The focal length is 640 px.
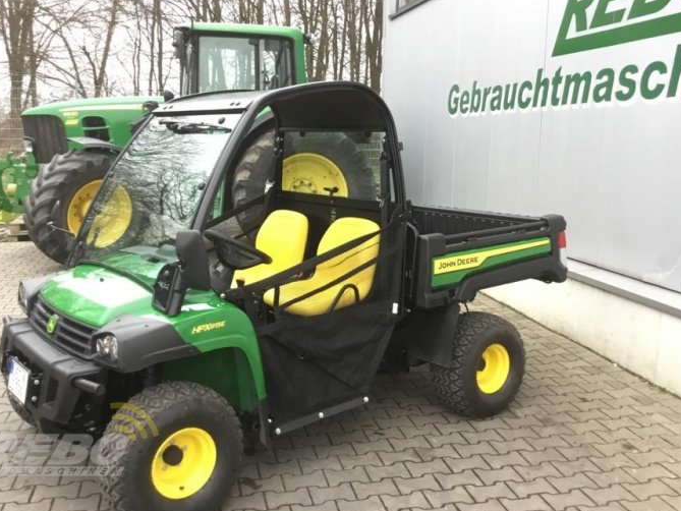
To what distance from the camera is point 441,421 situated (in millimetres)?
3955

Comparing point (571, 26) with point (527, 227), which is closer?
point (527, 227)

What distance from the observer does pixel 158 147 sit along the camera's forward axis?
3321 mm

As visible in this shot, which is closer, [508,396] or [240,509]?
[240,509]

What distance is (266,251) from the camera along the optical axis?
149 inches

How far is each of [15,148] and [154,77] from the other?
9842mm

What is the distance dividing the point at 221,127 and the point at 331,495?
6.09 feet

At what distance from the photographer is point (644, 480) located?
3323mm

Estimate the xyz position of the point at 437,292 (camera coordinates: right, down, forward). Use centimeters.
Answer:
(55, 21, 362)

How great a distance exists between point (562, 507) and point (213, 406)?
1.73m

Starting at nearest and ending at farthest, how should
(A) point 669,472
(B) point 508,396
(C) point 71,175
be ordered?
1. (A) point 669,472
2. (B) point 508,396
3. (C) point 71,175

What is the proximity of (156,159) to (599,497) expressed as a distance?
110 inches

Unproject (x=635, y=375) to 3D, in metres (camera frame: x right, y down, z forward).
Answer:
(2.17, 0.88, 4.70)

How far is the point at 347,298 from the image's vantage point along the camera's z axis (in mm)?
3471

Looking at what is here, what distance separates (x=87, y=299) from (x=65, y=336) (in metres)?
0.18

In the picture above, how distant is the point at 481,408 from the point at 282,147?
2039mm

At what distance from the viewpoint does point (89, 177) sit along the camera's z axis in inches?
278

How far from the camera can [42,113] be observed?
8025 millimetres

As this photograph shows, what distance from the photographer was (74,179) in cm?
700

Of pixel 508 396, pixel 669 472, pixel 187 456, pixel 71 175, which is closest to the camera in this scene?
pixel 187 456

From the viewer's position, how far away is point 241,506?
9.95 feet

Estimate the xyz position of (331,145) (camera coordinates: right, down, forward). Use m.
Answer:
(-0.06, -0.68, 3.92)

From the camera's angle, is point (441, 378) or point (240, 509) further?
point (441, 378)
